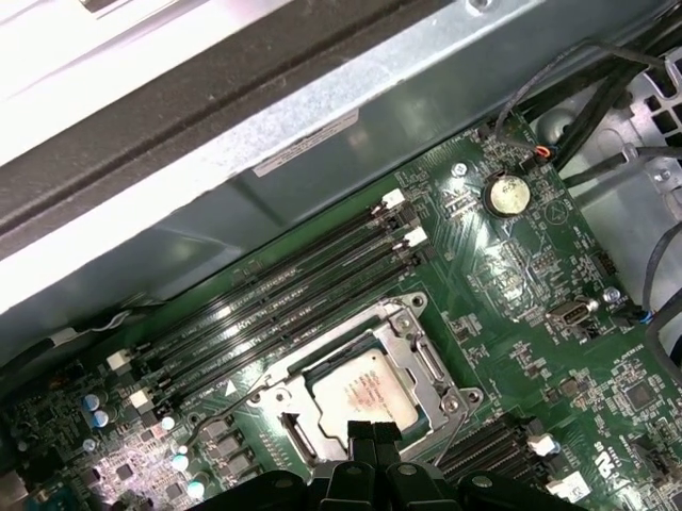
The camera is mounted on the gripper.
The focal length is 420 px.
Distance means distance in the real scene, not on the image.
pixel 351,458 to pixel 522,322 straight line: 13.0 centimetres
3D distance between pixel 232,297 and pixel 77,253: 14.8 centimetres
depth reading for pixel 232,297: 20.9 centimetres
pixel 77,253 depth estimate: 6.3 centimetres
